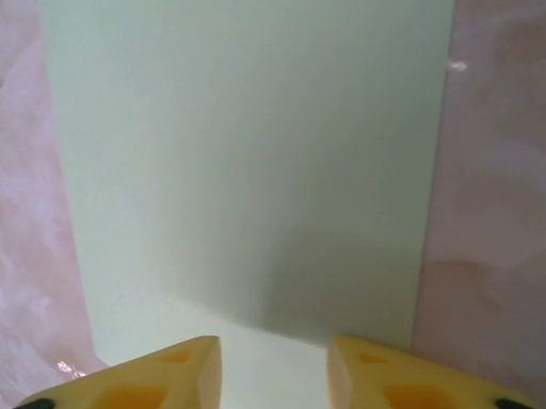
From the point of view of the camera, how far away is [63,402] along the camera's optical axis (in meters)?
0.063

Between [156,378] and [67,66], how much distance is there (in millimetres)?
80

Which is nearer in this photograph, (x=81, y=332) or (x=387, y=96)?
(x=387, y=96)

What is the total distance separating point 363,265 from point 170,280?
55 mm

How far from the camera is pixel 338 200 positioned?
0.082 metres

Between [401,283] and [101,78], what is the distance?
83mm

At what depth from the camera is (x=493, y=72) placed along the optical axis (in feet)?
0.206

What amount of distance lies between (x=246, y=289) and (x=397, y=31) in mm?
64

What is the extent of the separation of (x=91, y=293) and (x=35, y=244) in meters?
0.027

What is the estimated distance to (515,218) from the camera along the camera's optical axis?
6.8cm

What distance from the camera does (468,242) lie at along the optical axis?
0.073 m

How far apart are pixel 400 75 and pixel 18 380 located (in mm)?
199

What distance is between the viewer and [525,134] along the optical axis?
63 mm

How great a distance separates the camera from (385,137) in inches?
2.90

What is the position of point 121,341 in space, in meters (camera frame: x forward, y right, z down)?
(0.133, -0.048, 0.044)

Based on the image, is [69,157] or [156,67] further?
[69,157]

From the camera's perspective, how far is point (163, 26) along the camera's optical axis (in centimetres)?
8.8

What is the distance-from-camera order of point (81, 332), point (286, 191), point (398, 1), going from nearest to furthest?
point (398, 1), point (286, 191), point (81, 332)

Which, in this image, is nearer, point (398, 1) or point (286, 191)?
point (398, 1)

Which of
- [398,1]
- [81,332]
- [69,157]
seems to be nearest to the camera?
[398,1]

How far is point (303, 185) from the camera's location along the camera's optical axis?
0.277 feet

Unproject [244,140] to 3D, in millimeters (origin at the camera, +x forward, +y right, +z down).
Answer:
(87, -6, -13)

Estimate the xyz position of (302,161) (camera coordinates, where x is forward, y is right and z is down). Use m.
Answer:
(0.083, 0.006, -0.009)
